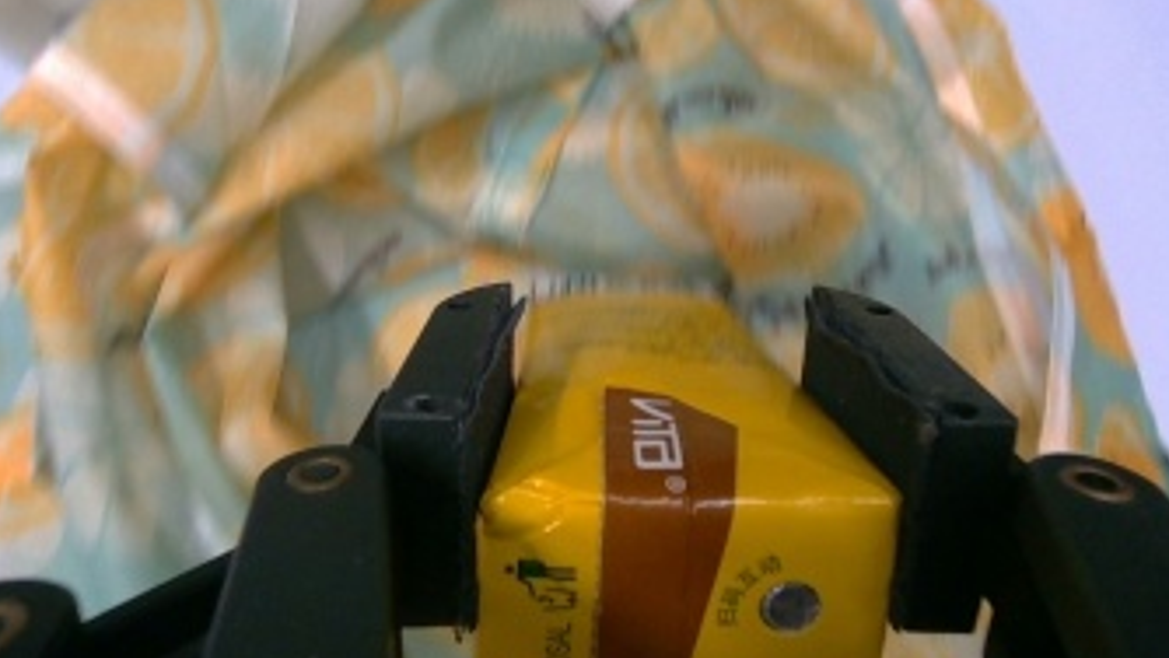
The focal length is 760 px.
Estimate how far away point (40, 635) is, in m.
0.052
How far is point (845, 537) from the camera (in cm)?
7.2
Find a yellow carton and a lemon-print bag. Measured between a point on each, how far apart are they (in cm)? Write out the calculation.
Yellow carton: pixel (691, 509), depth ≈ 7.2 cm
Lemon-print bag: pixel (334, 127), depth ≈ 15.5 cm
Offset across the image ≈ 8.1 cm
Depth offset = 15.5 - 7.2 = 8.3 cm
Total distance = √(offset across the image² + depth offset²) = √(8.1² + 8.3²) = 11.6 cm
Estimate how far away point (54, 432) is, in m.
0.129
